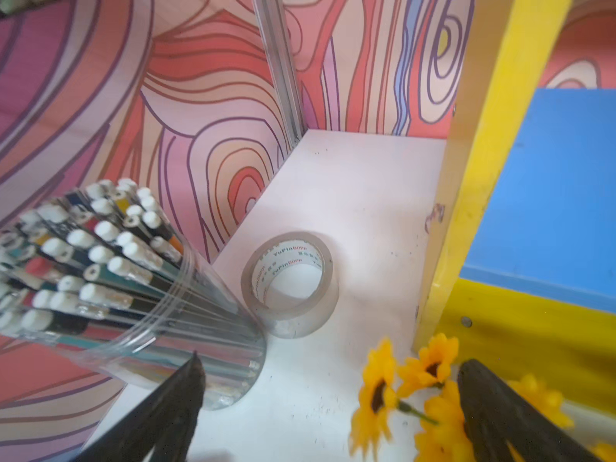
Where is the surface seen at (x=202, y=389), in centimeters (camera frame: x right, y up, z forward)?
(-3.9, -5.5, 10.1)

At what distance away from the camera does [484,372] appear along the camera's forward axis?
0.079 meters

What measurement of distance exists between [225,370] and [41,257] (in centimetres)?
14.0

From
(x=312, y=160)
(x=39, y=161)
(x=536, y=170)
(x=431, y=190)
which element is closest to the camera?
(x=536, y=170)

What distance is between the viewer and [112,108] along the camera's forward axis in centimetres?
26.9

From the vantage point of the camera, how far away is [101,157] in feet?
0.882

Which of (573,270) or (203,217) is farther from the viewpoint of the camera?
(203,217)

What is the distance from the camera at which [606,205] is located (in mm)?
128

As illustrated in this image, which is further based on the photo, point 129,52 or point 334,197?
point 334,197

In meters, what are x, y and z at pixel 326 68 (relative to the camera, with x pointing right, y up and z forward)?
(0.035, 0.276, 0.461)

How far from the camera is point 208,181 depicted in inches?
15.34

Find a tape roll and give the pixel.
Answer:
(291,285)

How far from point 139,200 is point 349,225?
249 mm

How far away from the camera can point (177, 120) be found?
0.332 m

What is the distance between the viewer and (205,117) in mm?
368

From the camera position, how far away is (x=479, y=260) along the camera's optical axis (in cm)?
12.7

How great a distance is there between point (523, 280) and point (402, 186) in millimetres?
273

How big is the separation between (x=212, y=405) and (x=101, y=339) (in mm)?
137
